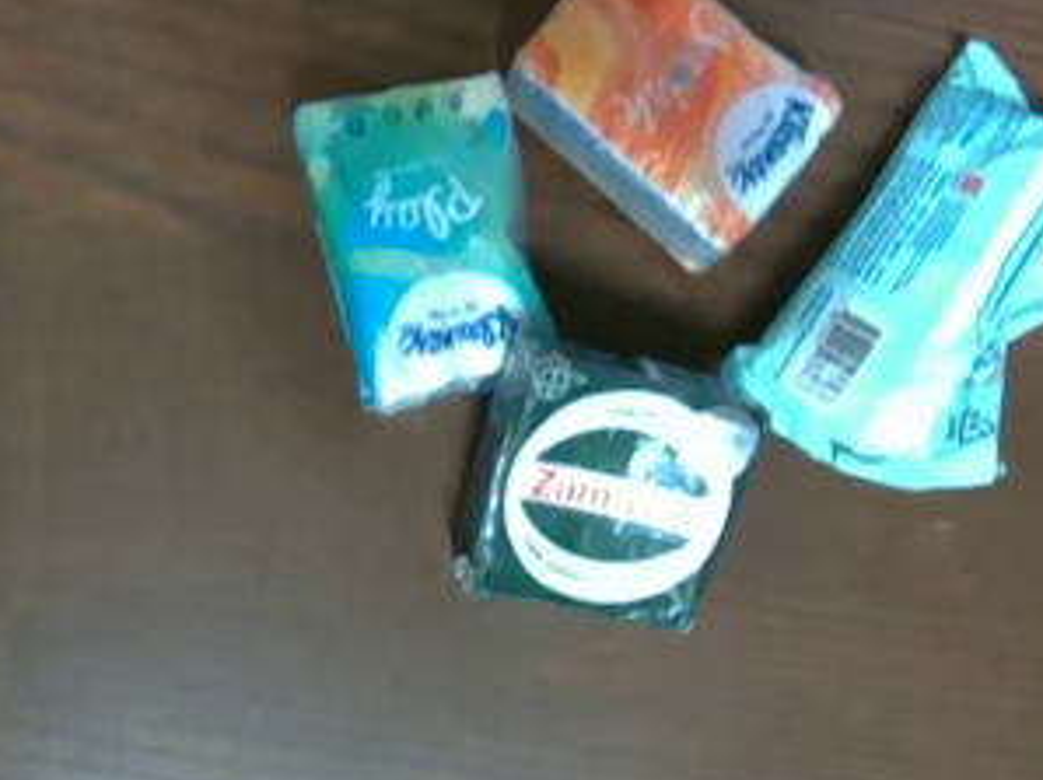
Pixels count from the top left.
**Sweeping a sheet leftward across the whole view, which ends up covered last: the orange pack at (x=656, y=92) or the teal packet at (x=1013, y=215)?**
the orange pack

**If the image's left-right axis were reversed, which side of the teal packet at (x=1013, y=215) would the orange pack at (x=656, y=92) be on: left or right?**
right

